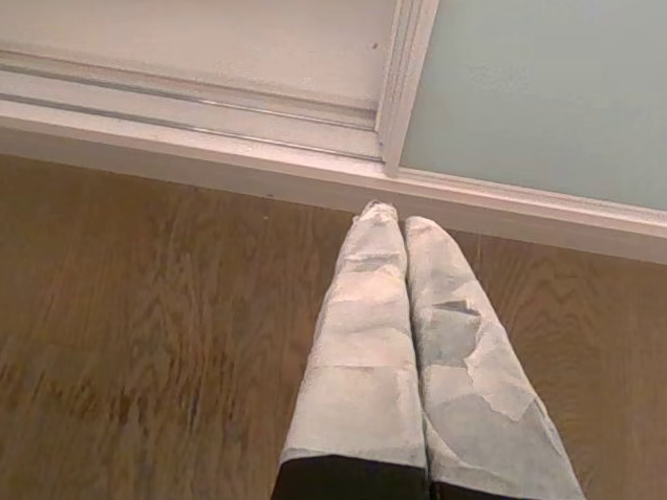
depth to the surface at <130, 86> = 81.7 cm
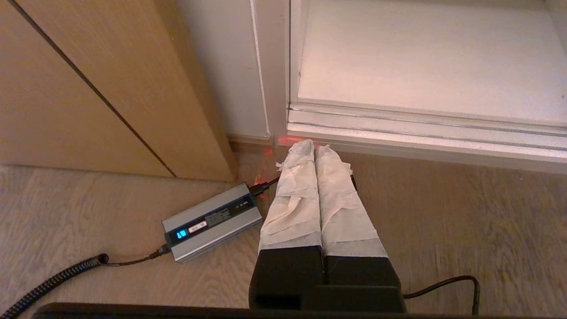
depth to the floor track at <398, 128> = 77.1 cm
